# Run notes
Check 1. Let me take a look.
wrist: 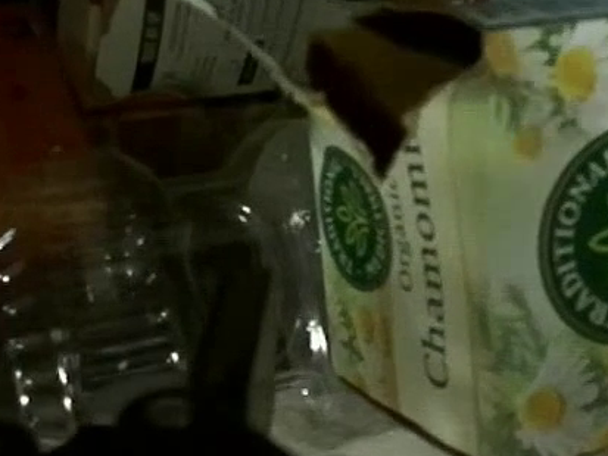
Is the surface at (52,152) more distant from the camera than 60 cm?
no
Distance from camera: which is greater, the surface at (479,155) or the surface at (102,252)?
the surface at (102,252)
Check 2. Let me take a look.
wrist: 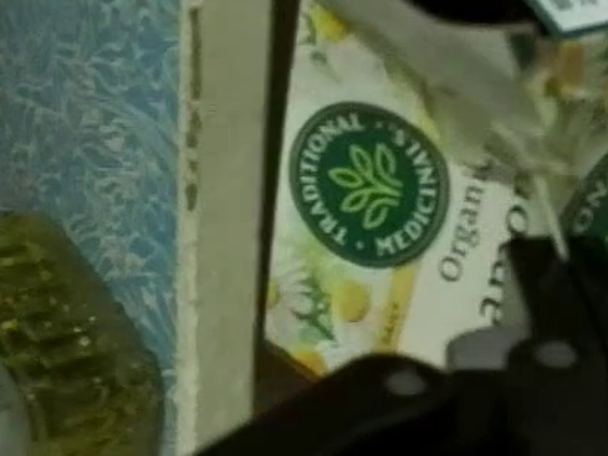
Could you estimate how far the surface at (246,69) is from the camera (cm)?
roughly 25.1 cm
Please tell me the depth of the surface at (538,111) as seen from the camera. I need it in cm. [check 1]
roughly 17.5 cm
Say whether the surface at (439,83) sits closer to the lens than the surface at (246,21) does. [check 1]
yes
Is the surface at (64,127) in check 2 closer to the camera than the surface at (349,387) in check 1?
no
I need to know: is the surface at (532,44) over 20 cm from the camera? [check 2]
no
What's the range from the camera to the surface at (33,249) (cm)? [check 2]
roughly 30.4 cm
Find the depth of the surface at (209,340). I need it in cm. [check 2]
roughly 27.5 cm
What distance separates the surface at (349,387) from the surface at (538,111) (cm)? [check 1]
roughly 9.2 cm
